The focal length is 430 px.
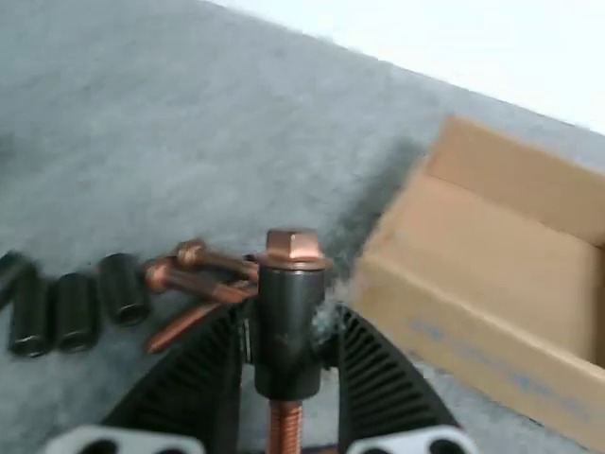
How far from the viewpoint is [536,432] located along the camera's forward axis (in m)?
0.202

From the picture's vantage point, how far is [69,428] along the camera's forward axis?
179 mm

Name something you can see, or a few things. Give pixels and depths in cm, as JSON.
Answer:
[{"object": "copper bolt", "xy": [294, 246], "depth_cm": 11.3}, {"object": "black sleeve", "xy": [285, 298], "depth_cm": 11.1}]

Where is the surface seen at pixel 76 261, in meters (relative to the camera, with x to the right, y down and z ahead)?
(-0.130, 0.019, 0.234)

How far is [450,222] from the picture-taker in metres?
0.295

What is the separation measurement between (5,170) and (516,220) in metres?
0.347

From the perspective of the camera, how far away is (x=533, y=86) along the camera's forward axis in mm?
405

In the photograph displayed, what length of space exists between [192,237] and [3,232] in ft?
0.339

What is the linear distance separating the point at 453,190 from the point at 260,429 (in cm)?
21.6

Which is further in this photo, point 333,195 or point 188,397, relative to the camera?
point 333,195

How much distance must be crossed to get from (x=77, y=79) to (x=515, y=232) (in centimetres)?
36.7

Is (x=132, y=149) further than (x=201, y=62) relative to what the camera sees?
No

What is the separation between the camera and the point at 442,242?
0.281 meters

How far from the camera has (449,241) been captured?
0.926 ft

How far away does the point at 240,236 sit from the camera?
0.859ft

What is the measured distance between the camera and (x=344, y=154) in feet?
1.105

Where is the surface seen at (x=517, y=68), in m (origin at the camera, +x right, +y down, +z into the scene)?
(0.191, -0.149, 0.401)

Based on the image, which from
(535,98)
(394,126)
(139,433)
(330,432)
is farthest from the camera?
(535,98)
